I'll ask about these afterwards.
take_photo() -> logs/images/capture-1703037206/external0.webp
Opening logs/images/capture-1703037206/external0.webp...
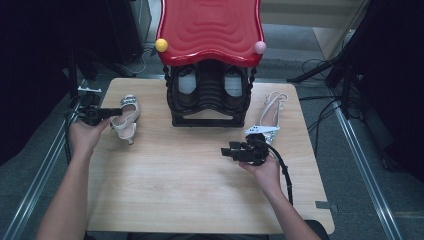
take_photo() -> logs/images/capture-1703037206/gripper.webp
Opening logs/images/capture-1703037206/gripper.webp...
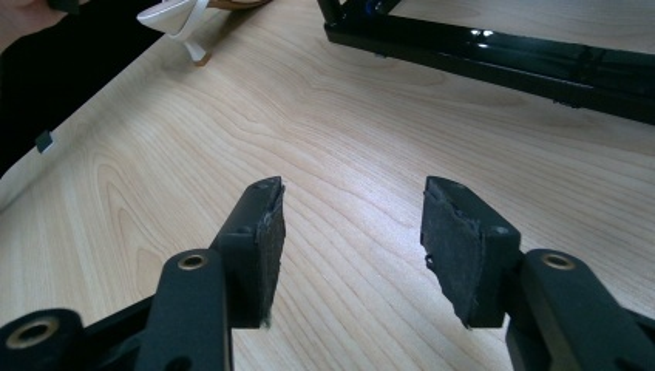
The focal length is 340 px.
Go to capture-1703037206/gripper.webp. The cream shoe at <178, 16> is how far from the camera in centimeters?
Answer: 33.6 centimeters
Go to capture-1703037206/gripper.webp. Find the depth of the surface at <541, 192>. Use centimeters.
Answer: 15.3 centimeters
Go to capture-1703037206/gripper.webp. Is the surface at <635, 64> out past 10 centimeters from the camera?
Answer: Yes
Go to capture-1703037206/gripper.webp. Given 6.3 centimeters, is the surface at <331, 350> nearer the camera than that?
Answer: No
